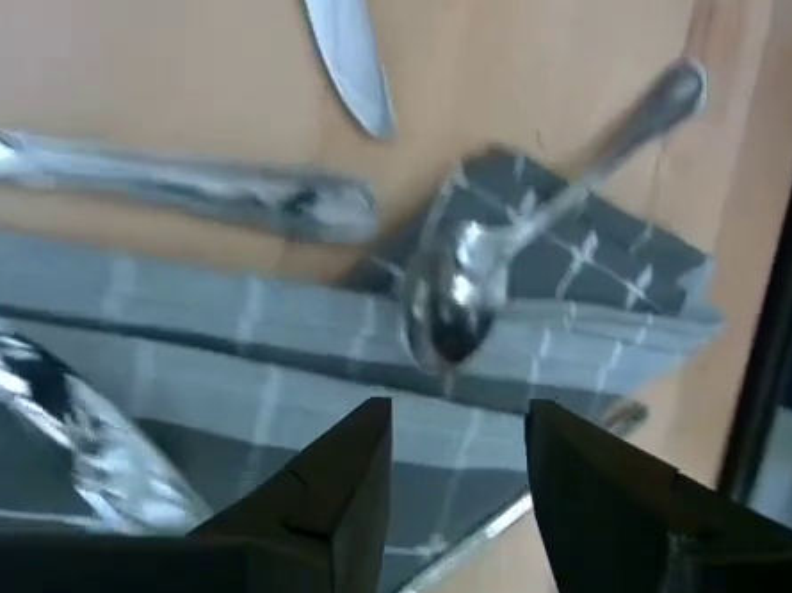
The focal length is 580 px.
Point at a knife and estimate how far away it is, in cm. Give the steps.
Location: (342, 34)
Edges: (329, 74), (377, 60)
Size in the image = √((377 − 329)² + (74 − 60)²) = 50 px
Actual size ≈ 1.6 cm
Distance from the camera = focal length × actual size / size in the image = 580 × 1.6 / 50 = 18.6 cm
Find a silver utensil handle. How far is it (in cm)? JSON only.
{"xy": [671, 100], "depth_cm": 23.2}
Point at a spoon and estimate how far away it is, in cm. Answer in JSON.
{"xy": [452, 291], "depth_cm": 18.0}
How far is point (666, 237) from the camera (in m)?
0.22
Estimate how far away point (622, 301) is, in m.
0.22
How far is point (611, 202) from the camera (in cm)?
22.3
